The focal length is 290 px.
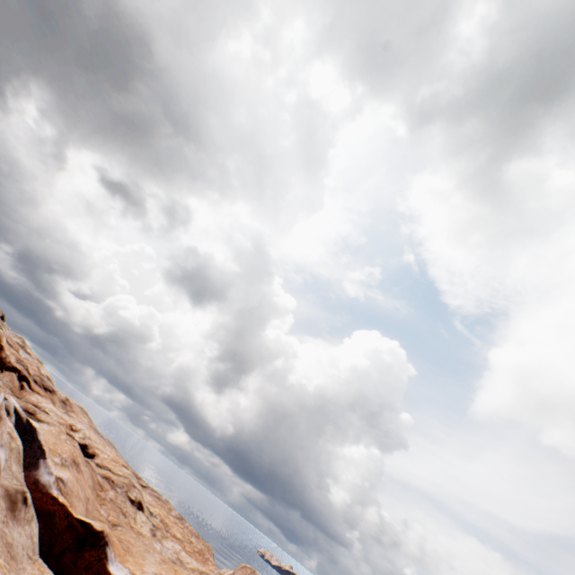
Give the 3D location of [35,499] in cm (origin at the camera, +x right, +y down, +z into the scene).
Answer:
(-1824, 1538, 2081)

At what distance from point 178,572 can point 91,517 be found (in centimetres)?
943

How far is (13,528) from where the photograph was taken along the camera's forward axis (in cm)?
1534

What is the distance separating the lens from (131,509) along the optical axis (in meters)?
31.5

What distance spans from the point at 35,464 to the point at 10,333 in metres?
45.3

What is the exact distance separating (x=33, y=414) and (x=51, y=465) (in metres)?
7.23

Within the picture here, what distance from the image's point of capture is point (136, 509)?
106 feet

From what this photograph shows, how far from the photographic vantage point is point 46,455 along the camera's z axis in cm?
2317

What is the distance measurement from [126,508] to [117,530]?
13.8 ft

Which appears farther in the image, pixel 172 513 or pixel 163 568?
pixel 172 513

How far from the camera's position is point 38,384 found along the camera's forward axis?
144 ft

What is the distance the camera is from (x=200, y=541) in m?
50.6

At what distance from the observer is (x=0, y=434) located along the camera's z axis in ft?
56.5

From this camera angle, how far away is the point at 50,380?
185 feet

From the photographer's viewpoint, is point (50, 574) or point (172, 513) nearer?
point (50, 574)

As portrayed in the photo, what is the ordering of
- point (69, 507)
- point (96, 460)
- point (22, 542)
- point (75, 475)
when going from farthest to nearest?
point (96, 460) > point (75, 475) > point (69, 507) > point (22, 542)

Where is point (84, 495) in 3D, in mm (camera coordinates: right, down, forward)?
(-18102, 18583, 25688)

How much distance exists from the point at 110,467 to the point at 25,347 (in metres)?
38.2

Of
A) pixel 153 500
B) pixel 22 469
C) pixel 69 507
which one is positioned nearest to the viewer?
pixel 22 469

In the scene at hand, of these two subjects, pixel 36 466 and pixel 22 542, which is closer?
pixel 22 542

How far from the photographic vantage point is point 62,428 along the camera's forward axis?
29.0 meters

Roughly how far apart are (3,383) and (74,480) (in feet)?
78.1

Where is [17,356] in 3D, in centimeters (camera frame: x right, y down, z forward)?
(-3973, 1012, 4231)
